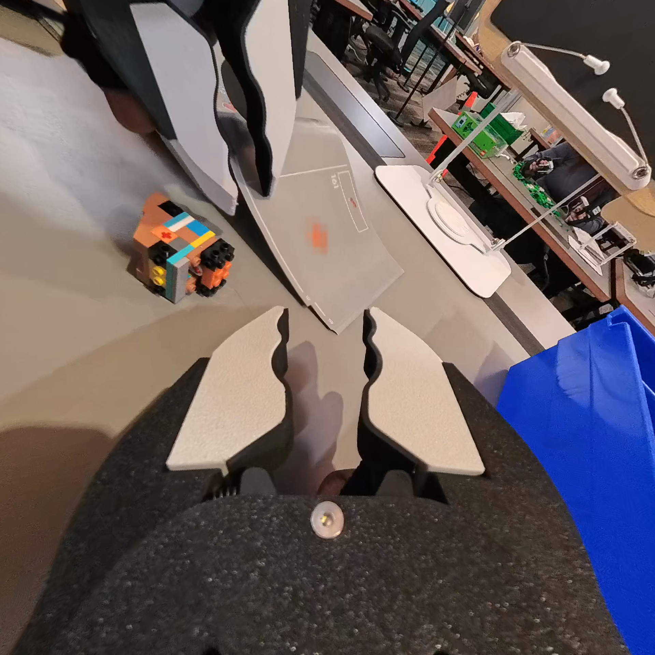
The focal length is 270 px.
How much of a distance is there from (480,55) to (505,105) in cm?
537.6

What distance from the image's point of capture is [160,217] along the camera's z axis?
0.461 ft

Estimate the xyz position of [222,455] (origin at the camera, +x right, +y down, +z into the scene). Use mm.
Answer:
(-24, 30, 64)

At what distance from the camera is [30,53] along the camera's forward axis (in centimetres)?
19.3

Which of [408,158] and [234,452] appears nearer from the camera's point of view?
[234,452]

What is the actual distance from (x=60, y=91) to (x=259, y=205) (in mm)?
159

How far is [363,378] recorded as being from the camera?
19.6 centimetres

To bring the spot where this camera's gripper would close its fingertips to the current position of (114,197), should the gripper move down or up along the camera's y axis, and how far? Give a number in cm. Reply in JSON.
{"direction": "up", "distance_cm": 7.3}

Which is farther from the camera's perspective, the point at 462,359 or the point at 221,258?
the point at 462,359

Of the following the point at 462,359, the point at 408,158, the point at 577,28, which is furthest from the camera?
the point at 408,158

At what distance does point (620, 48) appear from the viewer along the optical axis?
10.96 inches

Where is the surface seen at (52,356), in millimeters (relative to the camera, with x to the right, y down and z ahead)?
(-121, 13, 121)

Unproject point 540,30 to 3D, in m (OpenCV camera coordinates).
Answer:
(0.235, -0.328, 0.303)

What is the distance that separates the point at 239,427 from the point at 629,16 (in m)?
0.503

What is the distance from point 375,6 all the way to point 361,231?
5.162m

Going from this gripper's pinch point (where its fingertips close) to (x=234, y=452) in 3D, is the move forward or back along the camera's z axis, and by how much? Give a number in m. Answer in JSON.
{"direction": "back", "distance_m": 0.080}

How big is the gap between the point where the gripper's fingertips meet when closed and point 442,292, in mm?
209

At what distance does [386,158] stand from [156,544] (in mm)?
483

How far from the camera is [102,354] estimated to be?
130 mm

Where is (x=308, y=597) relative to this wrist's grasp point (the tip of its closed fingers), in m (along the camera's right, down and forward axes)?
(-0.002, 0.049, -0.103)

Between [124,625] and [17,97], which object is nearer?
[124,625]

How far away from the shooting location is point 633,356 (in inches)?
6.76

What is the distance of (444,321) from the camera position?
0.280m

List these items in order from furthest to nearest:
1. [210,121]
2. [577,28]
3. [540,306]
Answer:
[540,306], [577,28], [210,121]

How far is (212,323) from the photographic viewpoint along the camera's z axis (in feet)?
0.533

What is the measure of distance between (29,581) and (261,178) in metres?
0.210

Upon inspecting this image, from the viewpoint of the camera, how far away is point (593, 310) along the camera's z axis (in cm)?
151.3
